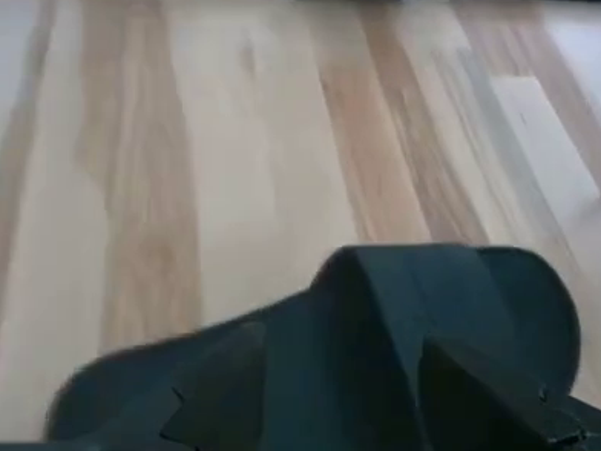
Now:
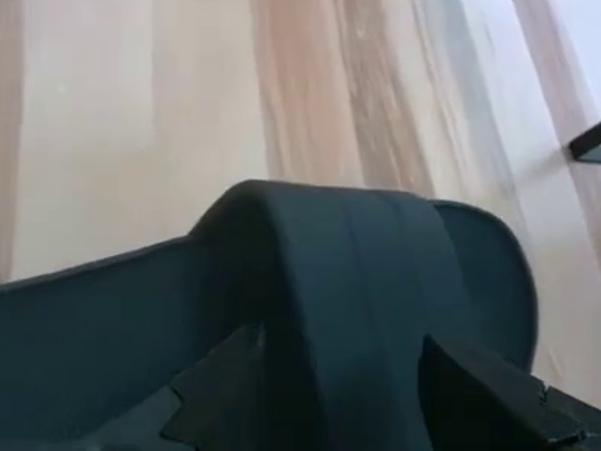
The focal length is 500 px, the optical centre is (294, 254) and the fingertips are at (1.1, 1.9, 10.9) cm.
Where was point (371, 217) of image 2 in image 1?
[429, 258]
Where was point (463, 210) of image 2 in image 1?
[507, 252]
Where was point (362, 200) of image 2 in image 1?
[420, 251]
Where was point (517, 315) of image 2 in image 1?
[560, 333]
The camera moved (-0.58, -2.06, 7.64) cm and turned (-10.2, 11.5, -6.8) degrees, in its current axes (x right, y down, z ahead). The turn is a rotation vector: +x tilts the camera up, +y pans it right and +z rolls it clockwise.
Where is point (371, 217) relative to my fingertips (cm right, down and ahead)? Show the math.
Same point in image 1: (429, 258)
Lens distortion: small
Without the rotation = (429, 258) rotated by (10.2, -11.5, 6.8) degrees = (330, 179)
Parallax in x = 330 - 371 = -41 px
Pixels from centre = 330 - 294 = 36 px
Depth = (focal length * move right - pixels from centre * move ahead) / parallax = (500 * (-0.58) - 36 * 7.64) / (-41) = (-290 - 275.04) / (-41) = -565.04 / (-41) = 13.8 cm
Right of the camera = (x - centre x) * depth / focal length = (371 - 294) * 13.8 / 500 = 2.1 cm
Down from the camera = (y - centre y) * depth / focal length = (217 - 254) * 13.8 / 500 = -1.0 cm
Offset = (right, down, depth) - fingertips = (2.1, -1.0, 13.8) - (1.1, 1.9, 10.9) = (1.0, -2.9, 2.9) cm
Between the fingers? no
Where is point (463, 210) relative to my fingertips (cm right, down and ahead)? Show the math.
Same point in image 1: (507, 252)
Lens distortion: small
Without the rotation = (507, 252) rotated by (10.2, -11.5, 6.8) degrees = (402, 183)
Parallax in x = 402 - 463 = -61 px
Pixels from centre = 402 - 294 = 108 px
Depth = (focal length * move right - pixels from centre * move ahead) / parallax = (500 * (-0.58) - 108 * 7.64) / (-61) = (-290 - 825.12) / (-61) = -1115.12 / (-61) = 18.3 cm
Right of the camera = (x - centre x) * depth / focal length = (463 - 294) * 18.3 / 500 = 6.2 cm
Down from the camera = (y - centre y) * depth / focal length = (210 - 254) * 18.3 / 500 = -1.6 cm
Offset = (right, down, depth) - fingertips = (6.2, -1.6, 18.3) - (1.1, 1.9, 10.9) = (5.1, -3.5, 7.4) cm
Between the fingers? no
